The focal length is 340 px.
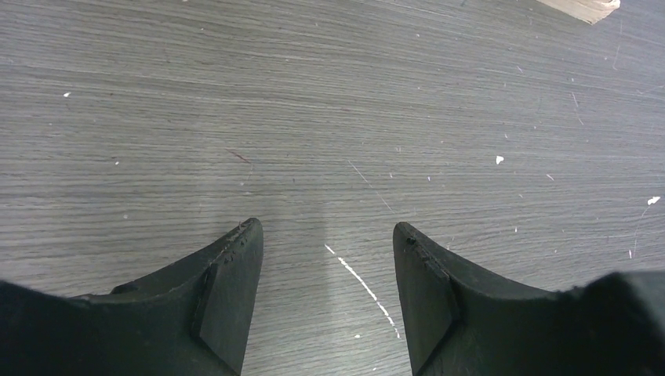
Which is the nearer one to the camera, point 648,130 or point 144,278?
point 144,278

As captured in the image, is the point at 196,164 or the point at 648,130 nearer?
the point at 196,164

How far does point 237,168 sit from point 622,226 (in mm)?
386

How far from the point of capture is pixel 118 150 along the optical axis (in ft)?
0.607

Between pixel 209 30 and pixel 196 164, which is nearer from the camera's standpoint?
pixel 196 164

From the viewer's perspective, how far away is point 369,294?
222 millimetres

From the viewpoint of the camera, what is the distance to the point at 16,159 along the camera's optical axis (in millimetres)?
167

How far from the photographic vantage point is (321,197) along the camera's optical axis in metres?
0.225

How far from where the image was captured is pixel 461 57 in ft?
1.020

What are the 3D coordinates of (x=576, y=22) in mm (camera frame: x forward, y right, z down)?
(406, 296, -204)

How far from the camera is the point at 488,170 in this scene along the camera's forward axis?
11.42 inches

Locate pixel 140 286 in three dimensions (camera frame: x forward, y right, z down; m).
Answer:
(0.079, -0.045, 0.022)

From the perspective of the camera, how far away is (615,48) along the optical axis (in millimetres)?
427

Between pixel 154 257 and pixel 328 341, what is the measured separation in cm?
11.1

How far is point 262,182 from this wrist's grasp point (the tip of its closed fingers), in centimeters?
7.8

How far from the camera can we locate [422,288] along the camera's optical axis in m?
0.100

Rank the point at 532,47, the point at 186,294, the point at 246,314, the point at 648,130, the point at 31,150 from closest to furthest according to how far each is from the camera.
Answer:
the point at 186,294 → the point at 246,314 → the point at 31,150 → the point at 532,47 → the point at 648,130

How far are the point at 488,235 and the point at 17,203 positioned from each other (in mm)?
302

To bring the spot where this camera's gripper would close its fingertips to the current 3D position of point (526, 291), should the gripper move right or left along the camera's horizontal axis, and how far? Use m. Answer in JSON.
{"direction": "right", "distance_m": 0.045}

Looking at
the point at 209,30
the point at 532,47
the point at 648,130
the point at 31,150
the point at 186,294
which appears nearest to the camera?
the point at 186,294

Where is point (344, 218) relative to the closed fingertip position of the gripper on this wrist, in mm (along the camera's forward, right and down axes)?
(79, 11, 1)

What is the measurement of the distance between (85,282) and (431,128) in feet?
0.822

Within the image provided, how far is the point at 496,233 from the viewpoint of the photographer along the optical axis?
27.7 cm

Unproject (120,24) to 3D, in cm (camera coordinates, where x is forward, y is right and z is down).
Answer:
(20.1, -12.7, -9.9)

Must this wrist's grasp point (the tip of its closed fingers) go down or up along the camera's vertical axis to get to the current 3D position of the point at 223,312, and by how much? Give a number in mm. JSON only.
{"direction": "down", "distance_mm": 17}

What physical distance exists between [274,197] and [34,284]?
0.125 m

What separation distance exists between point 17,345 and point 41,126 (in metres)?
0.186
